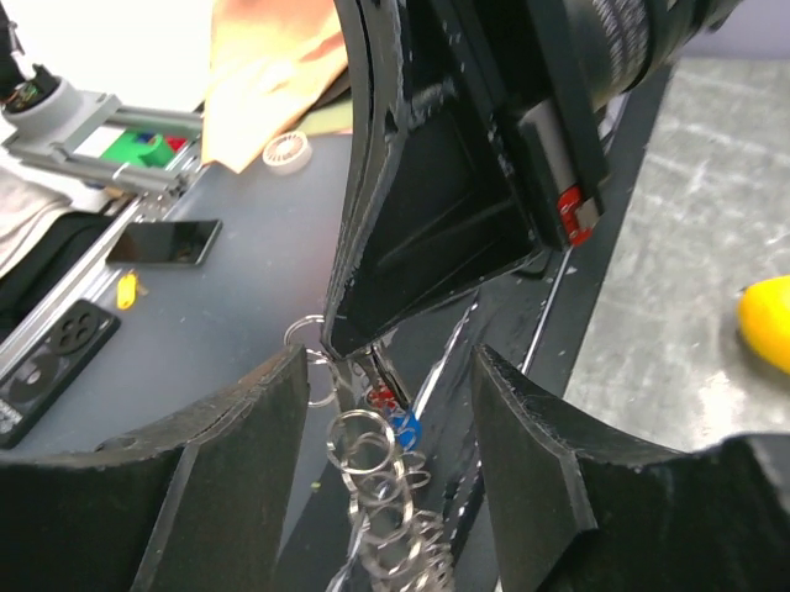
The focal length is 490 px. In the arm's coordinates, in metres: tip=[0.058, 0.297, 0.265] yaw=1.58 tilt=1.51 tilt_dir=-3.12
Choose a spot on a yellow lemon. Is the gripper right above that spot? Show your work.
Yellow lemon: pixel (763, 308)
Spot straight below the gripper: (476, 523)
Error right in the image ≈ 0.218 m
Error up in the image ≈ 0.120 m
Image right, in the arm's axes = (cos(yaw), sin(yaw)) = (cos(1.58), sin(1.58)) = (-0.009, 1.000)
Image up, in the arm's axes = (-sin(yaw), cos(yaw)) = (-1.000, -0.009)
Move = error right × image right + error up × image up = 0.218 × (-0.009, 1.000) + 0.120 × (-1.000, -0.009) = (-0.122, 0.217) m
Target = tip + move = (0.058, 0.297) + (-0.122, 0.217) = (-0.064, 0.514) m
Length of the move = √((-0.122)² + 0.217²) = 0.249 m
Lined up (within 0.02 m)? 0.249 ≥ 0.02, so no
